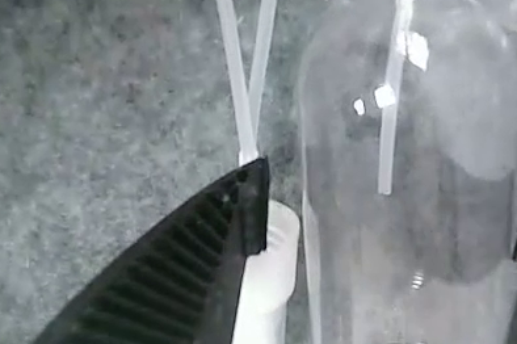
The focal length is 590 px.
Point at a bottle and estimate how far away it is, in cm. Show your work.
Pixel: (411, 288)
Edge pixels: (302, 154), (516, 154)
Size in pixels = 516 − 302 = 214 px
Real size ≈ 5.2 cm
Distance from the camera = focal length × real size / size in pixels = 590 × 5.2 / 214 = 14.3 cm
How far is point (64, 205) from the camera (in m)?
0.143
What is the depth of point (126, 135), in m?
0.138
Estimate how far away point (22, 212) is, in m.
0.143
